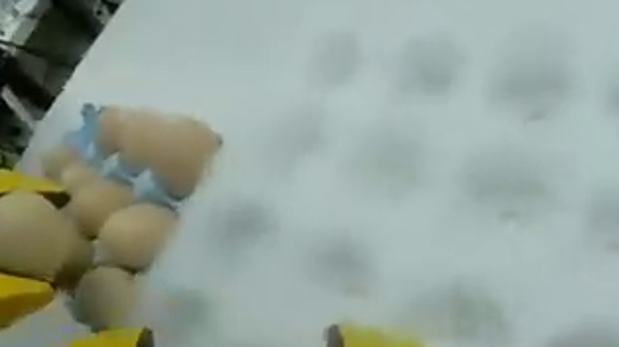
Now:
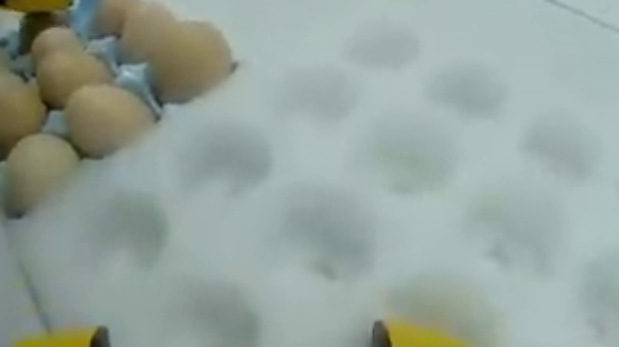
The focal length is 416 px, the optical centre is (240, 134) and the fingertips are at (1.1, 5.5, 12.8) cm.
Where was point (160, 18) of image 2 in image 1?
[146, 123]
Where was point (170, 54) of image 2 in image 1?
[165, 155]
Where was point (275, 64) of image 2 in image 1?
[250, 126]
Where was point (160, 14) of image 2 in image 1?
[145, 119]
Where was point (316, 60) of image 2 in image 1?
[283, 103]
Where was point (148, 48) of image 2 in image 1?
[147, 155]
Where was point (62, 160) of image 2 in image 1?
[119, 285]
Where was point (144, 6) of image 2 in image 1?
[131, 116]
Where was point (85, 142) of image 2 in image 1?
[129, 261]
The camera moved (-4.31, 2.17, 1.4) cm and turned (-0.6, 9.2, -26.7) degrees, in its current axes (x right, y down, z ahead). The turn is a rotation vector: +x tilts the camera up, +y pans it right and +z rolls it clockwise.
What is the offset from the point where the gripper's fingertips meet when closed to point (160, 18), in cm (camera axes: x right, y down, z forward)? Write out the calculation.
Match in image 1: (146, 123)
Lens distortion: small
Corrected for the turn = (146, 123) rotated by (0.6, -9.2, 26.7) degrees = (92, 59)
Disparity in x = 92 - 160 = -68 px
Pixels from centre = 92 - 240 = -148 px
Depth = (focal length × move right - pixels from centre × move ahead) / disparity = (416 × (-4.31) - (-148) × 1.4) / (-68) = (-1792.96 - (-207.2)) / (-68) = -1585.76 / (-68) = 23.3 cm
Right of the camera ≈ -4.6 cm
Down from the camera ≈ -6.7 cm
From the fingertips = (right, down, depth) - fingertips = (-4.6, -6.7, 23.3) - (1.1, 5.5, 12.8) = (-5.7, -12.2, 10.5) cm
Is that point where the fingertips would close? no
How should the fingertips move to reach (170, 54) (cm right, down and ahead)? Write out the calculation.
Match in image 1: (165, 155)
Lens distortion: small
Corrected for the turn = (165, 155) rotated by (0.6, -9.2, 26.7) degrees = (95, 98)
Disparity in x = 95 - 170 = -75 px
Pixels from centre = 95 - 240 = -145 px
Depth = (focal length × move right - pixels from centre × move ahead) / disparity = (416 × (-4.31) - (-145) × 1.4) / (-75) = (-1792.96 - (-203)) / (-75) = -1589.96 / (-75) = 21.2 cm
Right of the camera ≈ -3.7 cm
Down from the camera ≈ -4.2 cm
From the fingertips = (right, down, depth) - fingertips = (-3.7, -4.2, 21.2) - (1.1, 5.5, 12.8) = (-4.8, -9.7, 8.4) cm
Is that point where the fingertips would close? no
